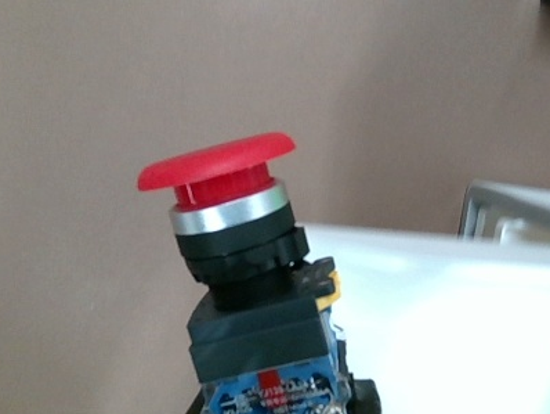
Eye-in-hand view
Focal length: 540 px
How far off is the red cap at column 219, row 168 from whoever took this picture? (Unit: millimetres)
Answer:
123 millimetres.
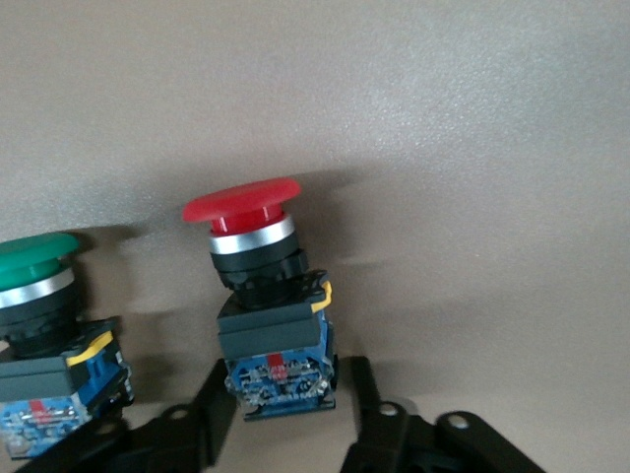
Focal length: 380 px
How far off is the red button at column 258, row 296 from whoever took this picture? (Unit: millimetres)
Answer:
125 millimetres.
